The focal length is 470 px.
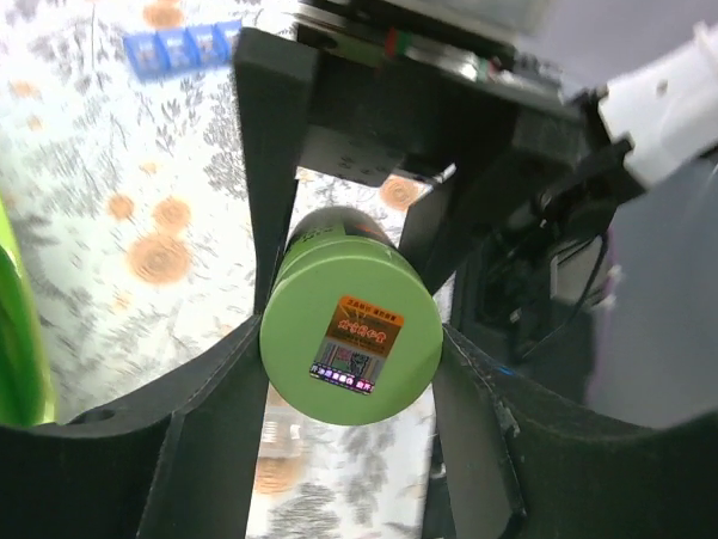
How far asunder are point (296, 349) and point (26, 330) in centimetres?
17.5

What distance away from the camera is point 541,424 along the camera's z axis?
2.71 inches

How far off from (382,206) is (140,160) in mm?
212

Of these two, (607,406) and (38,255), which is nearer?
(38,255)

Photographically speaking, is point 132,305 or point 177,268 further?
point 177,268

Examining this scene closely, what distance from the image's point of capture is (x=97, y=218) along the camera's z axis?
0.357 m

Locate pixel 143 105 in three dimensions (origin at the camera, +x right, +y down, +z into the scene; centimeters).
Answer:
(-19.3, -14.7, 41.7)

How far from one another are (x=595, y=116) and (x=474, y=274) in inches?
6.19

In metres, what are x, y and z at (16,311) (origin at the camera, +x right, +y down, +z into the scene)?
(-0.165, 0.020, 0.222)

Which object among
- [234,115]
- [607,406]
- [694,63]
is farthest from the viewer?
[234,115]

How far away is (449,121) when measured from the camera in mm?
145

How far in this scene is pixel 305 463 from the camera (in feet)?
1.029

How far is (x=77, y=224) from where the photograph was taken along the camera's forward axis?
1.148 ft

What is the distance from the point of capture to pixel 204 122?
1.393 feet

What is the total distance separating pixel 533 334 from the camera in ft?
1.314

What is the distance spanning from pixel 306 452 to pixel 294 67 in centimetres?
26.6

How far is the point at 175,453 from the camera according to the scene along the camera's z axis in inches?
2.75

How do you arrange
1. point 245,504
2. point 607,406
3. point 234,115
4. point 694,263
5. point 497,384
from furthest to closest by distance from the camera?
point 694,263, point 234,115, point 607,406, point 245,504, point 497,384

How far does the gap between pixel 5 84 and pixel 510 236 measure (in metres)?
0.455

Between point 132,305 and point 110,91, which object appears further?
point 110,91

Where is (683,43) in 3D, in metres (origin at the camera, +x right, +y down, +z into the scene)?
(0.385, -0.268, 0.554)

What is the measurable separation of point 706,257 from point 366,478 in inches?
17.99

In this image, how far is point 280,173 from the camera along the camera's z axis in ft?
0.493
